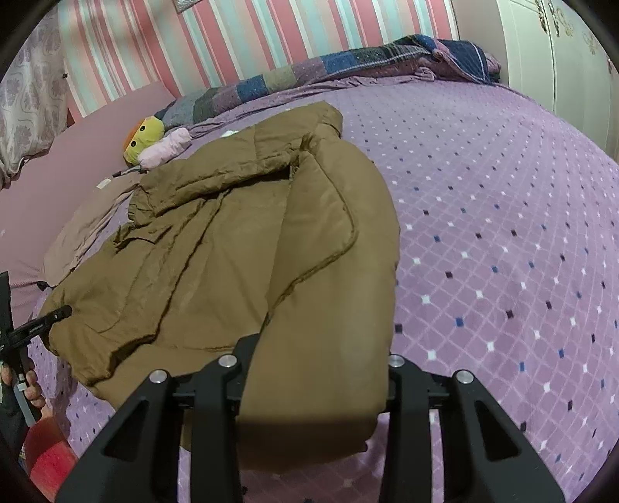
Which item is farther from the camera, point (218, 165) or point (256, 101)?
point (256, 101)

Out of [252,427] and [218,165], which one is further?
[218,165]

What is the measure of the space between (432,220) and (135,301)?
0.373 metres

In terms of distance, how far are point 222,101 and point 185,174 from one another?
96.5cm

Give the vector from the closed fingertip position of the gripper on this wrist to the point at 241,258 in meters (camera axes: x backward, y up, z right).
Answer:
(-0.104, 0.031, -0.070)

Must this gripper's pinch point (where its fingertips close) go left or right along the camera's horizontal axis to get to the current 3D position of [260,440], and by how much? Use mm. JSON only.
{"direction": "left", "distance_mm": 17}

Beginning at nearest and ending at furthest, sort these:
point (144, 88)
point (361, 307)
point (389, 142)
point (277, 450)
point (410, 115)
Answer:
point (277, 450) → point (361, 307) → point (389, 142) → point (410, 115) → point (144, 88)

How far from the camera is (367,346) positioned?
3.06 inches

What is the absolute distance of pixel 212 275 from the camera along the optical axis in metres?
0.235

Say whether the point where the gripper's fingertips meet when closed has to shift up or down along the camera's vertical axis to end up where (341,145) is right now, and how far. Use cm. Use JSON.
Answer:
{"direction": "up", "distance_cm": 12.9}

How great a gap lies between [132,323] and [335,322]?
0.800ft

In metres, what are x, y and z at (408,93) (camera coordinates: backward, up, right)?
(-0.685, 0.598, 0.369)

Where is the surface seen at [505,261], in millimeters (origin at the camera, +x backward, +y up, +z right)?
(-177, -9, 195)

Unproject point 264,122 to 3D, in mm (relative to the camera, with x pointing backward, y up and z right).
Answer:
(-448, 281, -97)

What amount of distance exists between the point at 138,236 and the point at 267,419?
40.0cm

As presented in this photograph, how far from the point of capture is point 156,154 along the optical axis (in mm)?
850

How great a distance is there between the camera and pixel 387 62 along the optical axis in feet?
2.742

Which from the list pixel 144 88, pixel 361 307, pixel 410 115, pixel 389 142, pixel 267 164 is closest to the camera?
pixel 361 307

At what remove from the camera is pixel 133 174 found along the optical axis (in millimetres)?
854

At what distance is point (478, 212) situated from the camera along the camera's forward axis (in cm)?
23.5

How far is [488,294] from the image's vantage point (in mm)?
162

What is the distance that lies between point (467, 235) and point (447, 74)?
1155mm

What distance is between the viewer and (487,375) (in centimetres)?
12.1

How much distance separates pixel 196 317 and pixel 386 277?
7.44 inches

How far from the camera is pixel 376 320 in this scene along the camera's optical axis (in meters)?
0.087

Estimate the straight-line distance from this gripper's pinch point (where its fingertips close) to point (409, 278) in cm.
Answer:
11.7

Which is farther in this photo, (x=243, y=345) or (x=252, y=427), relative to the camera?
(x=243, y=345)
